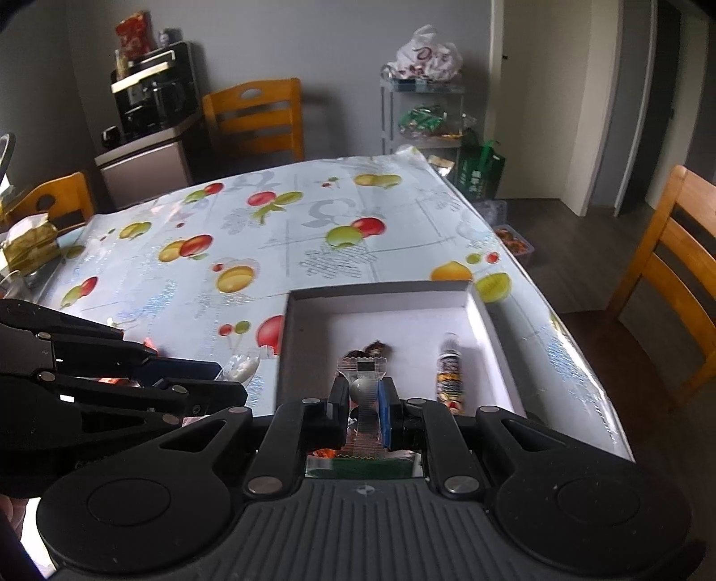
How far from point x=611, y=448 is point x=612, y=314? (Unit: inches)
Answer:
30.2 inches
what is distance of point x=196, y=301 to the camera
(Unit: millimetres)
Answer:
392 millimetres
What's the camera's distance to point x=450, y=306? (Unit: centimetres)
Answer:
35.4 centimetres
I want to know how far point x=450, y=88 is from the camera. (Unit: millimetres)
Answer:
1107 millimetres
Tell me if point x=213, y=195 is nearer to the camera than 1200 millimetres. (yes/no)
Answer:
yes
